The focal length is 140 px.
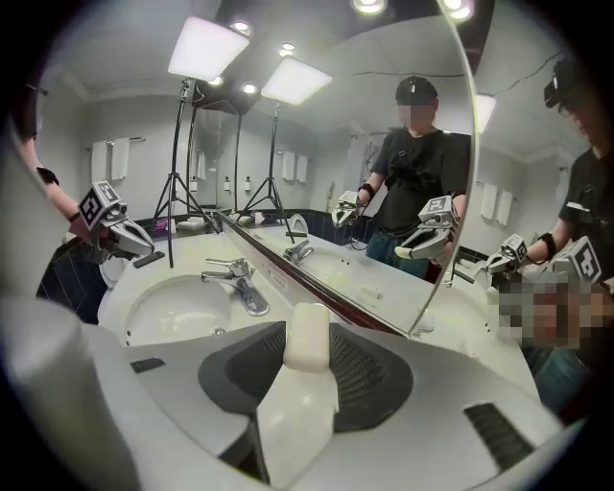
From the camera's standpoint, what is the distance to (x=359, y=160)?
6.088 ft

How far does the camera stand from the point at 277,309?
1.314 ft

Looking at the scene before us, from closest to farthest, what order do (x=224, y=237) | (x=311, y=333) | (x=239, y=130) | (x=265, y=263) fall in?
(x=311, y=333), (x=265, y=263), (x=224, y=237), (x=239, y=130)

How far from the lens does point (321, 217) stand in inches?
83.88

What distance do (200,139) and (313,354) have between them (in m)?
2.242

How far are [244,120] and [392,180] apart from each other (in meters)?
1.641

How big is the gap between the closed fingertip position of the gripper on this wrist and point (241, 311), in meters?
0.352

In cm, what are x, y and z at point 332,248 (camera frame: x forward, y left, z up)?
(92.0, -14.9, -0.5)

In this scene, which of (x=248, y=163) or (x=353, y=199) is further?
(x=248, y=163)

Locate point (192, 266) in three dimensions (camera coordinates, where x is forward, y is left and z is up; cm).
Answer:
(53.9, 52.4, -8.1)

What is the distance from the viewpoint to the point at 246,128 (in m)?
1.248

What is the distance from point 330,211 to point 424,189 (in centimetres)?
148.7

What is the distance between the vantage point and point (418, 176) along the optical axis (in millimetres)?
565

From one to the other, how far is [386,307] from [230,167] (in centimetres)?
181.4

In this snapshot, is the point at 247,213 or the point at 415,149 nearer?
the point at 415,149

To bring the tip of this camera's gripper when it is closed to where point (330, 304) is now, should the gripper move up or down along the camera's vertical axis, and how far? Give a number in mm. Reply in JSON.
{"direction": "down", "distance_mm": 67}

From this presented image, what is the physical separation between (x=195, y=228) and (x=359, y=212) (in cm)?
124.9

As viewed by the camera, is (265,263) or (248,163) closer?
(265,263)

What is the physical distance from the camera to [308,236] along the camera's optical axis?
1.135 metres

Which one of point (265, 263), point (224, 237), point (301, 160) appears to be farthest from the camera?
point (301, 160)

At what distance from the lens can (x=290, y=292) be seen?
411 mm

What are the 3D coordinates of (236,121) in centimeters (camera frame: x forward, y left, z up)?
(115.1, 78.4, 136.8)

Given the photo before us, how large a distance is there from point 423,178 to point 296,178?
165.5 centimetres

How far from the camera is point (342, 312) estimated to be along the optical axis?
27.3 cm

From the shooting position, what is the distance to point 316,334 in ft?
0.351

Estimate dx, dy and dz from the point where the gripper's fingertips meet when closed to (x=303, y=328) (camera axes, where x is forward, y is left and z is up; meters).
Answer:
(0.003, -0.002, -0.013)

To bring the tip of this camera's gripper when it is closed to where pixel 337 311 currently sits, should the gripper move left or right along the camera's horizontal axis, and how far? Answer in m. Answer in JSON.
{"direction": "right", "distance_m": 0.065}
